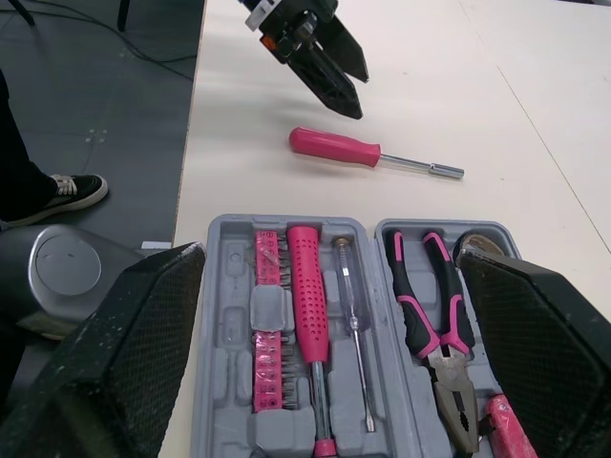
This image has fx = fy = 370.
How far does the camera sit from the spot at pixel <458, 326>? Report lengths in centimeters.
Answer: The camera is 25.5cm from the spot at pixel <458, 326>.
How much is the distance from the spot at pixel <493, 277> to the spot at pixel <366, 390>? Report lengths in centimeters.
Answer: They're about 16.8cm apart.
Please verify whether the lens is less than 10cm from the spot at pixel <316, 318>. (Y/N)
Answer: N.
